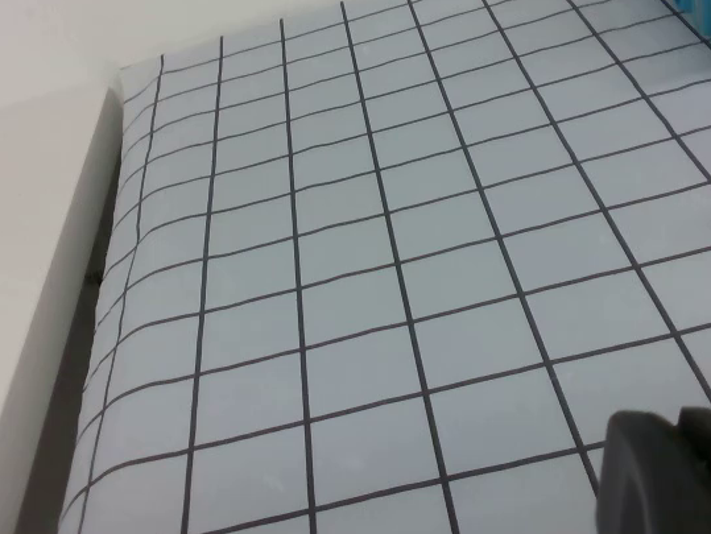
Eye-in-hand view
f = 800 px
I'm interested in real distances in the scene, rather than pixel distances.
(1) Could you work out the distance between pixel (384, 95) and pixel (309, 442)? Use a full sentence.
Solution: The distance separating pixel (384, 95) and pixel (309, 442) is roughly 0.253 meters.
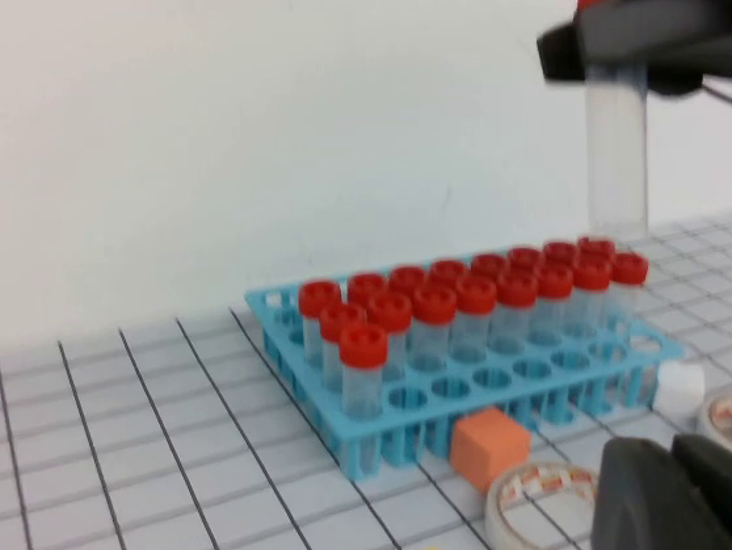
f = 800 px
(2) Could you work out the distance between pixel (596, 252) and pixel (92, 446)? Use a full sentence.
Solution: The distance separating pixel (596, 252) and pixel (92, 446) is roughly 0.381 meters.
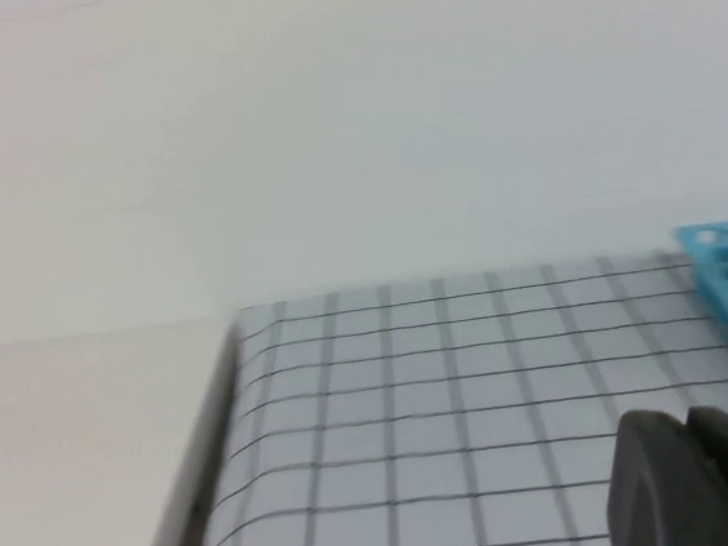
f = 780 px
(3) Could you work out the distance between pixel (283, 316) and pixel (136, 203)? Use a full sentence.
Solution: The distance separating pixel (283, 316) and pixel (136, 203) is roughly 0.158 meters.
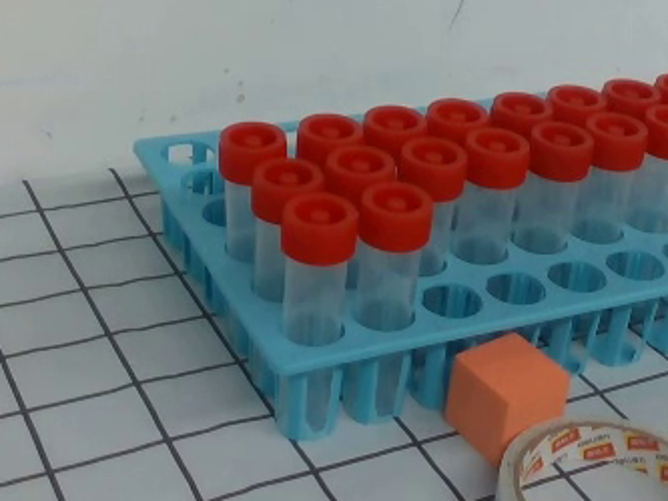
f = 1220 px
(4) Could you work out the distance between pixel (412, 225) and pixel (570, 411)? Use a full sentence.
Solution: The distance separating pixel (412, 225) and pixel (570, 411) is roughly 0.132 meters.
